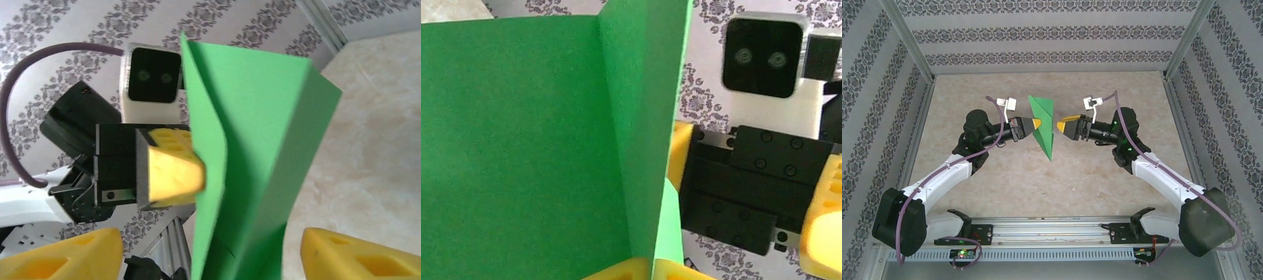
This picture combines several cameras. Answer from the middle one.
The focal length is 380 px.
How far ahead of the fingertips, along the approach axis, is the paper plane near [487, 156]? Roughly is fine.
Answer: 6 cm in the pointing direction.
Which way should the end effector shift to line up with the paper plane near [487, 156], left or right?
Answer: Looks like left.
